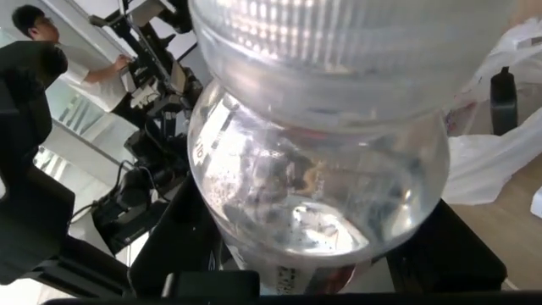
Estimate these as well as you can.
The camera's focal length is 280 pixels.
What's the depth to the surface at (76, 290)? 26.8 cm
Which of these is closer to the viewer: the surface at (74, 274) or the surface at (519, 74)? the surface at (74, 274)
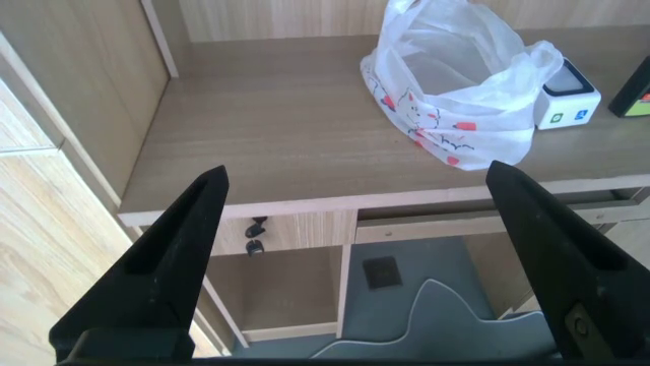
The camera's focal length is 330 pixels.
What's the depth to the surface at (507, 321)? 105.1 cm
Which of these is closer to the viewer: the surface at (399, 293) or the surface at (86, 103)? the surface at (86, 103)
